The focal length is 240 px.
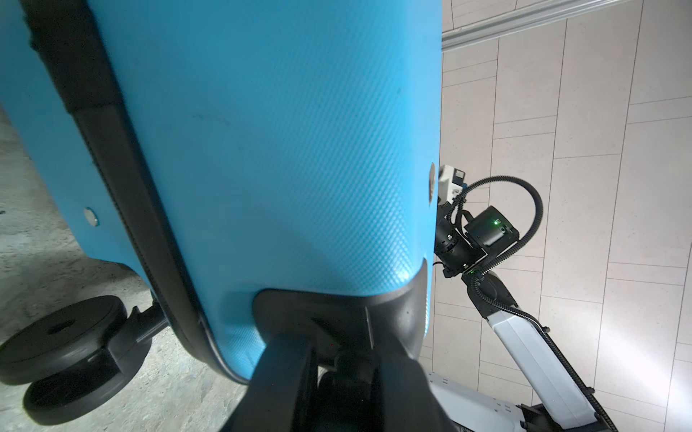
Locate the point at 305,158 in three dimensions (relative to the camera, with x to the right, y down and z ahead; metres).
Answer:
(-0.008, -0.016, 0.062)

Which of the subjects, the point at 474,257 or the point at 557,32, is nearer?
the point at 474,257

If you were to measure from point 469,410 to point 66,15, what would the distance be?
0.60 m

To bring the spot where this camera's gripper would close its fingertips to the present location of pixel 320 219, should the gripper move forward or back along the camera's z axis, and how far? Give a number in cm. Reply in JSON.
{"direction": "back", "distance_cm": 2.5}

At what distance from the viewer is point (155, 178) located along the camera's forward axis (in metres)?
0.07

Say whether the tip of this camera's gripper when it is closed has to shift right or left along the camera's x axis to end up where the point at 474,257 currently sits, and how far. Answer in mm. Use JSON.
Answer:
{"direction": "right", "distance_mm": 267}

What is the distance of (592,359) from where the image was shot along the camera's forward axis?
0.66 metres

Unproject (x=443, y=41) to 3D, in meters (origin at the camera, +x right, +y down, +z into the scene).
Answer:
(0.310, -0.497, 0.693)

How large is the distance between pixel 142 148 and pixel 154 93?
0.02 metres

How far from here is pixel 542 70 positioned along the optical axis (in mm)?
636

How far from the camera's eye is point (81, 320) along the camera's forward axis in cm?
14.2

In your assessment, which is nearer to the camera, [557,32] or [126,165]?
[126,165]

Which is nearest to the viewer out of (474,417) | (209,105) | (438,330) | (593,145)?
(209,105)

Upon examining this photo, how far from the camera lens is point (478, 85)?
70.9cm

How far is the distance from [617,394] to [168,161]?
1.08 m

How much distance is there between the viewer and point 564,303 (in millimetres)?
674

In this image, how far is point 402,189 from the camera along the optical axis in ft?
0.22

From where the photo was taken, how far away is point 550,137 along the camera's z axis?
646mm

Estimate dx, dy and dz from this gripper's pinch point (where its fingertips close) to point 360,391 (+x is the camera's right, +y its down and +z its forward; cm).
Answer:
(0.8, -0.4, -2.1)

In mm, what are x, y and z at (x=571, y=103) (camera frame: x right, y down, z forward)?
(603, -297, 618)

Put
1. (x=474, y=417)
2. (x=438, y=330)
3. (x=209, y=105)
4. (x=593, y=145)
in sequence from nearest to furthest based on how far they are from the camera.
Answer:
(x=209, y=105) < (x=474, y=417) < (x=593, y=145) < (x=438, y=330)

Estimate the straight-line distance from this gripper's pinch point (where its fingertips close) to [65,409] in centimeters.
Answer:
14.8

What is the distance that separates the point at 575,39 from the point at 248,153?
921 mm

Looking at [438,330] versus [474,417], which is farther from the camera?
[438,330]

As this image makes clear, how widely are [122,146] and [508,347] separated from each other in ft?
1.79

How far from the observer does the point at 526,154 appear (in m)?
0.67

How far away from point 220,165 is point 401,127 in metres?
0.05
